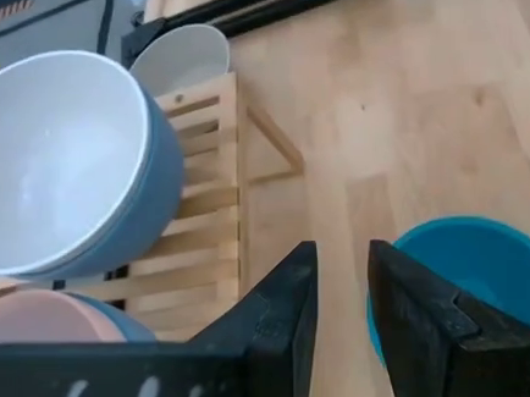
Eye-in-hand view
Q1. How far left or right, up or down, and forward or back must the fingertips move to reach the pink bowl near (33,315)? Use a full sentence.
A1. The displacement from the fingertips to the pink bowl near (33,315) in the end-effector frame is 16.2 centimetres left, 8.0 centimetres down and 7.8 centimetres forward.

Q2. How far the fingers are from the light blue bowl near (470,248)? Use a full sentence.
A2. The distance from the fingertips to the light blue bowl near (470,248) is 27.3 centimetres.

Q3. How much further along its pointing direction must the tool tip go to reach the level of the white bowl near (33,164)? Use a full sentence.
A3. The forward offset of the white bowl near (33,164) from the gripper's fingertips along the approach axis is 17.2 centimetres.

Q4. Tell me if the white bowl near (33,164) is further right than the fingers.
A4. No.

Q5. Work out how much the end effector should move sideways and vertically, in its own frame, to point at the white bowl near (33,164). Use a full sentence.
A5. Aligning the claw with the white bowl near (33,164) in the gripper's own frame takes 21.1 centimetres left and 2.2 centimetres down.

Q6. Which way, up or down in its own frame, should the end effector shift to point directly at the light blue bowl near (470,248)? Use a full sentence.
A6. In the gripper's own frame, the vertical direction toward the light blue bowl near (470,248) is down.

